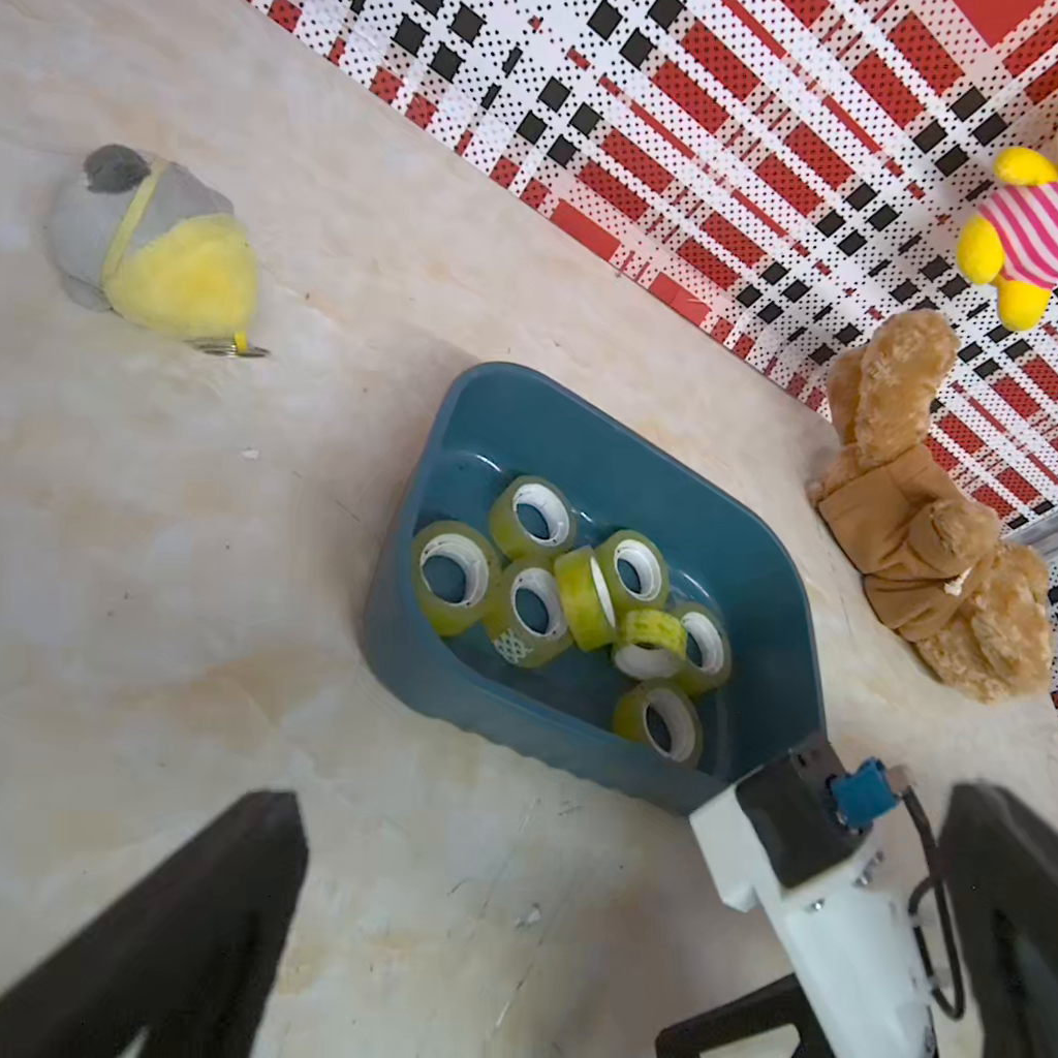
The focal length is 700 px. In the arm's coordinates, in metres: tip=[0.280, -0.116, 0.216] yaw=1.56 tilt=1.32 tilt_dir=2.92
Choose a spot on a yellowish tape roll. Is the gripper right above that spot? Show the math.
Yellowish tape roll: pixel (579, 573)
Spot straight below the gripper: (191, 1007)
Offset right in the image ≈ 0.109 m
Offset up in the image ≈ 0.171 m
Image right, in the arm's axes = (cos(yaw), sin(yaw)) = (cos(1.56), sin(1.56)) = (0.011, 1.000)
Image up, in the arm's axes = (-sin(yaw), cos(yaw)) = (-1.000, 0.011)
Move = offset right × image right + offset up × image up = 0.109 × (0.011, 1.000) + 0.171 × (-1.000, 0.011) = (-0.170, 0.111) m
New position = tip + move = (0.280, -0.116) + (-0.170, 0.111) = (0.110, -0.005) m
Distance to move = √((-0.170)² + 0.111²) = 0.203 m
Lined up (within 0.02 m)? 0.203 ≥ 0.02, so no
